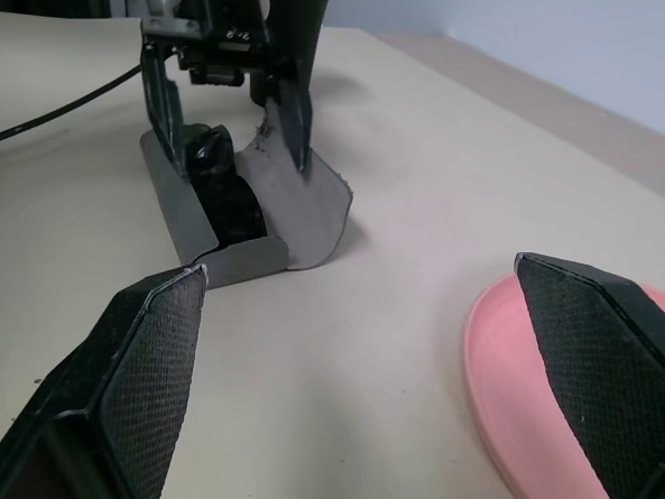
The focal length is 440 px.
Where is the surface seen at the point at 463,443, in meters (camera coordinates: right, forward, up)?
(0.061, 0.201, -0.089)

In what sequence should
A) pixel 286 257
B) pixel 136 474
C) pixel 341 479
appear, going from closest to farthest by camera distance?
pixel 136 474, pixel 341 479, pixel 286 257

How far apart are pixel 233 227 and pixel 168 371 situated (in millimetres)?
196

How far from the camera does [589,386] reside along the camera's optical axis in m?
0.075

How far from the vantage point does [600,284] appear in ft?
0.246

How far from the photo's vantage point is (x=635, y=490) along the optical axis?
0.213 feet

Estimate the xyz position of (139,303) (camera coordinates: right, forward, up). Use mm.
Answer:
(-32, 71, -9)

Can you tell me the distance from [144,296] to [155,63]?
0.680ft

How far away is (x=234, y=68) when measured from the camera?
0.267 metres

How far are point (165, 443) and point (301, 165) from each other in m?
0.228

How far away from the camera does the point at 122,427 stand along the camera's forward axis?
60 millimetres

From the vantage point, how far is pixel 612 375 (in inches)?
2.73

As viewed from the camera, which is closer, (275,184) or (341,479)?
(341,479)

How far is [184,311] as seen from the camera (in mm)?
86

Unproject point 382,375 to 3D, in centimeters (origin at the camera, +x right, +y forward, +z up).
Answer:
(2.6, 22.6, -6.5)

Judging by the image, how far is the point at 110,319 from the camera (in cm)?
6.8

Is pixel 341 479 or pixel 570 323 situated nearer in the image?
pixel 570 323

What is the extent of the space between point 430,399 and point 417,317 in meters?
0.055

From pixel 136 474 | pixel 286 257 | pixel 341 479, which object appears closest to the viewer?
pixel 136 474

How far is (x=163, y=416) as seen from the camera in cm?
7.3

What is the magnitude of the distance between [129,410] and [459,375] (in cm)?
20.0

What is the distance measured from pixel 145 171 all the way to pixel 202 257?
13.8 centimetres
